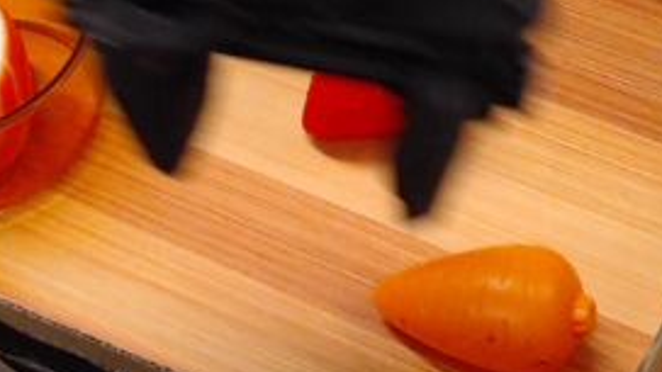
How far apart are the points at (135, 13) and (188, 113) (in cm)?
4.1
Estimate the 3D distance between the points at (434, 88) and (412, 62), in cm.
1.0
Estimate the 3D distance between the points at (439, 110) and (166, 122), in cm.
6.5
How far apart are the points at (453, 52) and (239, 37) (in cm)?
4.6
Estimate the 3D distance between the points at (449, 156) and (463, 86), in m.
0.022
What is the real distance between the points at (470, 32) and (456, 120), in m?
0.018
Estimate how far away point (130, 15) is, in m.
0.294
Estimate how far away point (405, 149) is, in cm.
30.2
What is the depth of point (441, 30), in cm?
28.9
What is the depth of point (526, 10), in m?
0.279
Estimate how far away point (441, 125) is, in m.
0.292
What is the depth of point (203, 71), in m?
0.335
